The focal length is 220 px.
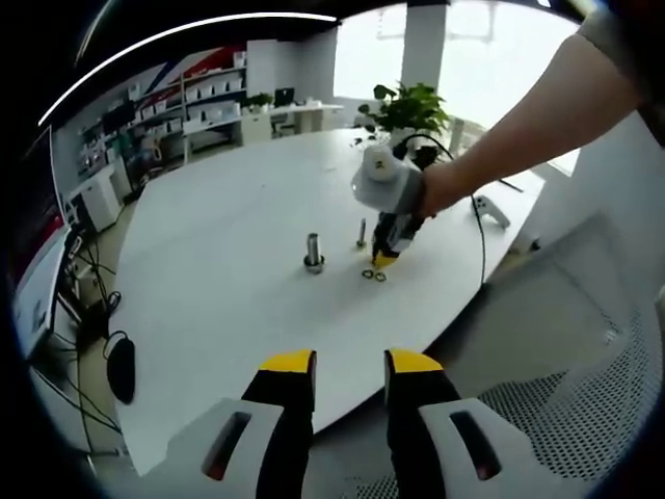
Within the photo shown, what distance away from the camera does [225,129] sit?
399.3 cm

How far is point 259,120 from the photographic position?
2437 mm

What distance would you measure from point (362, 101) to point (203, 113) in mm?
3571

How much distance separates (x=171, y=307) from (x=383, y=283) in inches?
14.68

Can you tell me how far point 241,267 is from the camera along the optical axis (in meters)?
0.36

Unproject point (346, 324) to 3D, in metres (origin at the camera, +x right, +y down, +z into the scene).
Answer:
(0.001, 0.100, 0.298)

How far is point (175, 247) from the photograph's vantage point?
0.39 m

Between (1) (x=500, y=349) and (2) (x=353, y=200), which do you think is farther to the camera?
(2) (x=353, y=200)

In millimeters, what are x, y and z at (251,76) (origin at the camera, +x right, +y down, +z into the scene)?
(-2215, -4171, 3567)

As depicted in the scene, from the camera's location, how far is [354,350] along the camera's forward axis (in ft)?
0.89

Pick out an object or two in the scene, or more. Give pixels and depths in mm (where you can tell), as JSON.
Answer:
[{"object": "potted plant", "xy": [407, 107], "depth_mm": 795}, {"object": "mesh chair", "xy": [581, 404]}]

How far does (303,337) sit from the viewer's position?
0.28 meters

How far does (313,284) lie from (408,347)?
0.580ft

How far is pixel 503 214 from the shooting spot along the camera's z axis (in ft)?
1.64

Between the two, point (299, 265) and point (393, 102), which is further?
point (393, 102)

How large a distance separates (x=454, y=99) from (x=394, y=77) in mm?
1259

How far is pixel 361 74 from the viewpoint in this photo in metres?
3.00

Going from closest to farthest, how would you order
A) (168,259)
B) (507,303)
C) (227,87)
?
(507,303), (168,259), (227,87)
